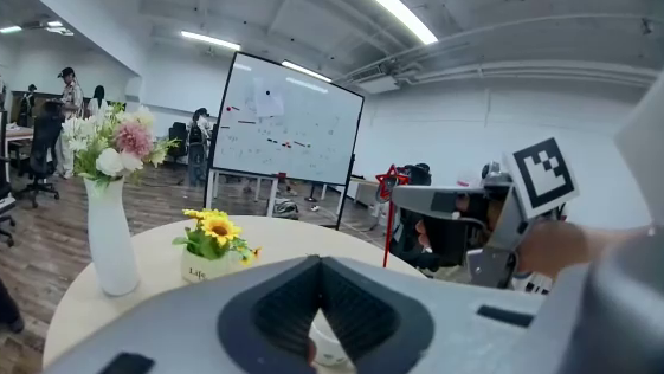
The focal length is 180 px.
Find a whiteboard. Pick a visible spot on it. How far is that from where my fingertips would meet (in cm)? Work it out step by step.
Where the fingertips would meet: pixel (333, 249), depth: about 11.0 cm
Whiteboard: pixel (289, 127), depth: about 137.0 cm
Forward = object depth - fingertip depth = 137.0 - 11.0 = 126.0 cm
Right of the fingertips: about -26.2 cm
Down from the fingertips: about -37.6 cm
Total distance = sqrt(forward^2 + right^2 + down^2) = sqrt(126.0^2 + (-26.2)^2 + (-37.6)^2) = 134.1 cm
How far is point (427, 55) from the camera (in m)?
2.62
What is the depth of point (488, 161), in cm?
206.9
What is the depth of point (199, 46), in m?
3.31
